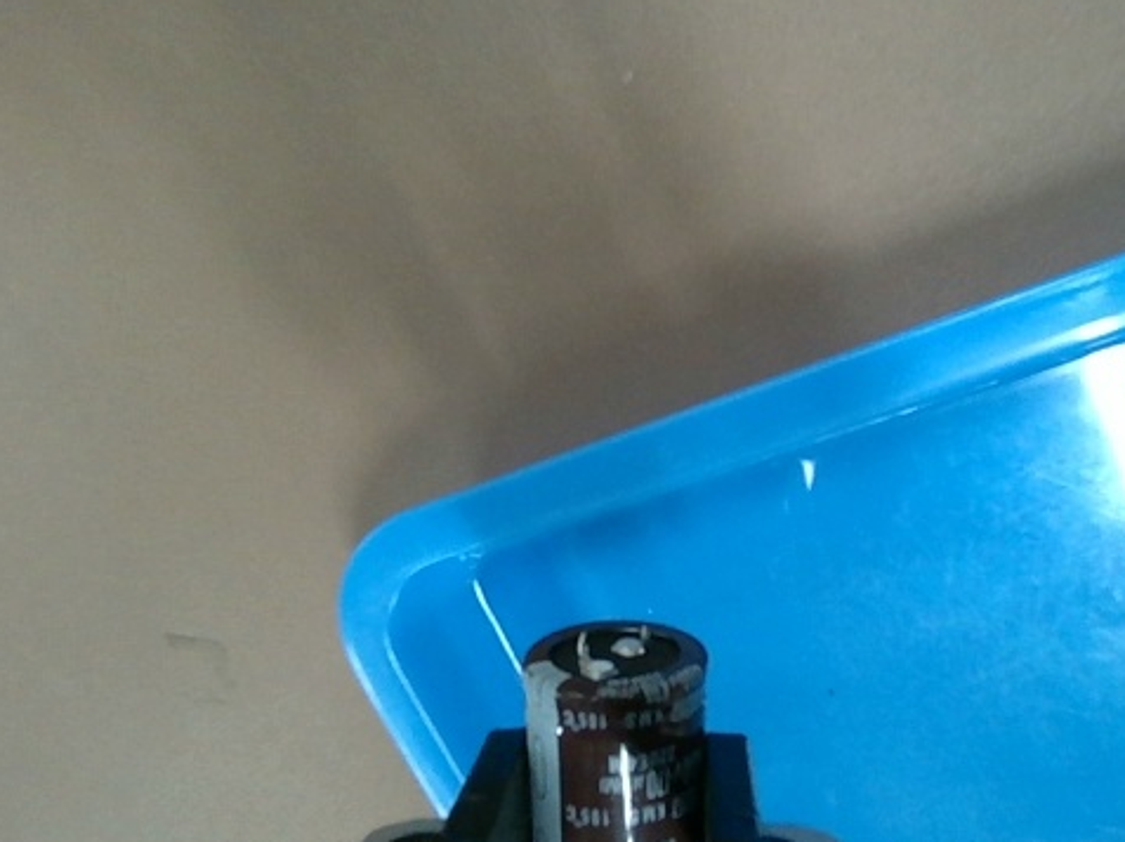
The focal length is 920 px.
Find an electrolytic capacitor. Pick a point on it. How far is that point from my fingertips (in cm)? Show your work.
Where the fingertips would meet: pixel (615, 818), depth ≈ 16.4 cm
Electrolytic capacitor: pixel (614, 786), depth ≈ 13.7 cm
Forward = object depth − fingertip depth = 13.7 − 16.4 = -2.7 cm
Right of the fingertips ≈ 0.2 cm
Down from the fingertips ≈ -1.5 cm
Straight-line distance = √(forward² + right² + down²) = √((-2.7)² + 0.2² + (-1.5)²) = 3.1 cm
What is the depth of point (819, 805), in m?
0.246
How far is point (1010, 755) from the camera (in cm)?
22.9
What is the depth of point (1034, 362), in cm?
16.5
